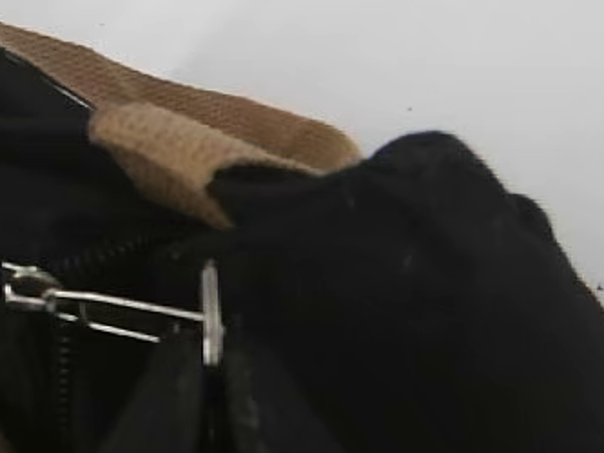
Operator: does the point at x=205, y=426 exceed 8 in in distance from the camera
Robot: No.
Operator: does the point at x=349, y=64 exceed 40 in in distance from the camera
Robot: No.
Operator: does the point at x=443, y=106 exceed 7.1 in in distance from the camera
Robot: Yes.
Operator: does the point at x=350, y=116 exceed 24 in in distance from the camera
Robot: No.
